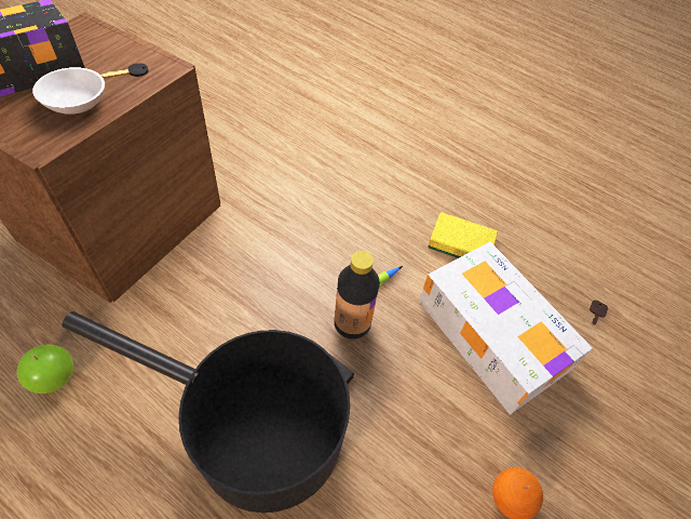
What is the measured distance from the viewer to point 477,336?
0.734m

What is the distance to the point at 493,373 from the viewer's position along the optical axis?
2.415 feet

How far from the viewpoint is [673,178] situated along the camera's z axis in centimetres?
108.0

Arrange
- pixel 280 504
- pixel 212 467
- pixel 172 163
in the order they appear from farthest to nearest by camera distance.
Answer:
1. pixel 172 163
2. pixel 212 467
3. pixel 280 504

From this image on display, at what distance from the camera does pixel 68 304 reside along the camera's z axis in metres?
0.808

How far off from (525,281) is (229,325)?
46.6 centimetres

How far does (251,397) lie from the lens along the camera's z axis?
2.407 ft

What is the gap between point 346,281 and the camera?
2.319ft

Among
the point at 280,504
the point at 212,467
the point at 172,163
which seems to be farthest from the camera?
the point at 172,163

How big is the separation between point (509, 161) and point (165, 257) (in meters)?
0.709

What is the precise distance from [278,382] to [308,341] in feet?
0.389

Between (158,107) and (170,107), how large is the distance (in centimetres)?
2.2

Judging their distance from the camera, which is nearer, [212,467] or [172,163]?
[212,467]

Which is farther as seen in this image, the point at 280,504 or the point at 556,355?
the point at 556,355

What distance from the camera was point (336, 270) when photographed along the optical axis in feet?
2.881

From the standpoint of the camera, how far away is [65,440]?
0.689 metres

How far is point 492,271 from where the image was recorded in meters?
0.797

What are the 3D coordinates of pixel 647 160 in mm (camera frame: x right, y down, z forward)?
(671, -220, 1110)

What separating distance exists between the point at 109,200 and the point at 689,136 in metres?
1.238

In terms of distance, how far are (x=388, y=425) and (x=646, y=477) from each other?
0.369 m

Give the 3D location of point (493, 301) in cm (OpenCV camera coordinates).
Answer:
(22.5, 6.3, 76.5)

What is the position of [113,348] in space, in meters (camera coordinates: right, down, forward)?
(-0.279, 0.108, 0.633)
